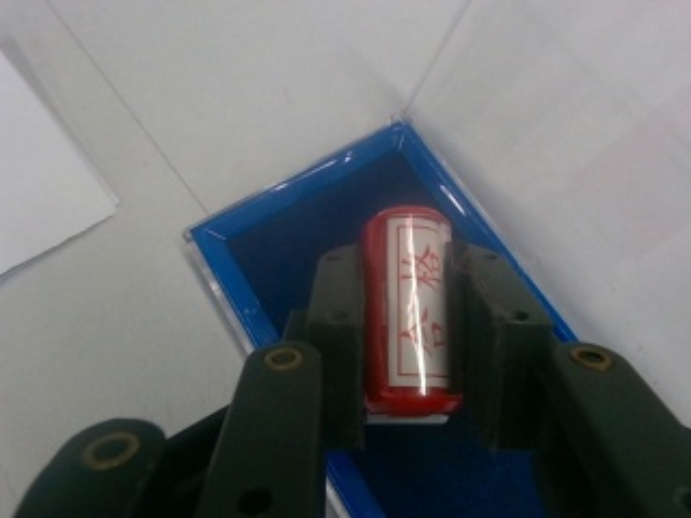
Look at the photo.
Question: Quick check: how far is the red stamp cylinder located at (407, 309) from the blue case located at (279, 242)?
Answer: Roughly 6.9 cm

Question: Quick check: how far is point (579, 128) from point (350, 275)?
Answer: Roughly 14.1 cm

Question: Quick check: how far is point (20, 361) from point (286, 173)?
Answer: Roughly 10.5 cm

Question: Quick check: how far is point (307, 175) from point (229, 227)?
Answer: Roughly 3.0 cm

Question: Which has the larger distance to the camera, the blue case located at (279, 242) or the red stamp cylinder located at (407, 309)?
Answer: The blue case

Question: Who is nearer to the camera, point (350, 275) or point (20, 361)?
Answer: Point (350, 275)

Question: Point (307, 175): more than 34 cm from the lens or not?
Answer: Nope

